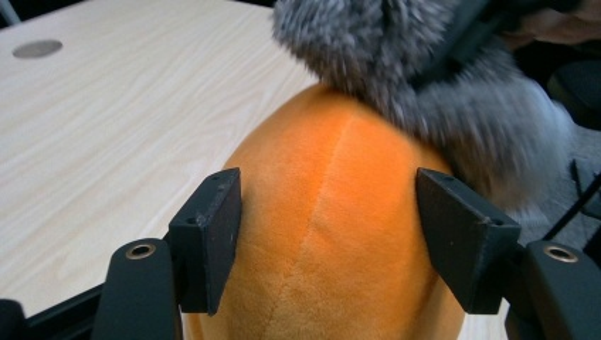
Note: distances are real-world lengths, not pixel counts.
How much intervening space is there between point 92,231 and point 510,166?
23.1 centimetres

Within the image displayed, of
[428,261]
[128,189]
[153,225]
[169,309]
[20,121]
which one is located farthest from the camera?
[20,121]

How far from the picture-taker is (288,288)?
88mm

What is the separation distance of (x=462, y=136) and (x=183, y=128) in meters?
0.231

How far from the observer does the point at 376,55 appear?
0.330ft

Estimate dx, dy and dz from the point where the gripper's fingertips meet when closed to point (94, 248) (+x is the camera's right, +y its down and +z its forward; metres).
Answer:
(-0.138, 0.041, 0.077)

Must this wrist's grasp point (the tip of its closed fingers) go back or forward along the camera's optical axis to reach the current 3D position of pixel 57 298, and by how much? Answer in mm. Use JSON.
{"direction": "forward", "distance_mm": 56}

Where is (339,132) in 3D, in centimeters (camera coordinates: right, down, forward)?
(1.3, -1.3, 10.2)

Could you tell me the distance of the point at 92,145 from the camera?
0.831 ft

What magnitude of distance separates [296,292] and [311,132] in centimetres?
5.1

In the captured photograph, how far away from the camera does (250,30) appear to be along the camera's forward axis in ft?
1.364

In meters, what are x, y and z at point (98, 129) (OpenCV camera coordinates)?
(-0.177, -0.036, 0.267)

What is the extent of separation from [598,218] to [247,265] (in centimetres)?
142.0

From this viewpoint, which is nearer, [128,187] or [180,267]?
[180,267]

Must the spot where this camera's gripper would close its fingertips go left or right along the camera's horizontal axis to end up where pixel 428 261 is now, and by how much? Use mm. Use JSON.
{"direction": "right", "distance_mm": 27}

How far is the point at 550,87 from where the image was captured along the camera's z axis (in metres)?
0.299

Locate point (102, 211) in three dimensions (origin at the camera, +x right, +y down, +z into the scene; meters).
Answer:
(-0.136, 0.028, 0.210)

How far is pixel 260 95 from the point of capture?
1.018ft

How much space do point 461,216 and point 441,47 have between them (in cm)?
6.1

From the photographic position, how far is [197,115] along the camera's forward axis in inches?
11.19

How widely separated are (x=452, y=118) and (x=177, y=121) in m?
0.238

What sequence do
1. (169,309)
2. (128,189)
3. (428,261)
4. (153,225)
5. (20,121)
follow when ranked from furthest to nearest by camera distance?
(20,121) > (128,189) > (153,225) > (428,261) > (169,309)

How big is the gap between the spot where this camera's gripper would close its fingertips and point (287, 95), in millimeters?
217

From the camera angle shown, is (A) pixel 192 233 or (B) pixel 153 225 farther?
(B) pixel 153 225

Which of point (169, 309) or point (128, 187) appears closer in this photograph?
point (169, 309)

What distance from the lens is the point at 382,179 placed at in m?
0.099

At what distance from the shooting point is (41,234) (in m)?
0.196
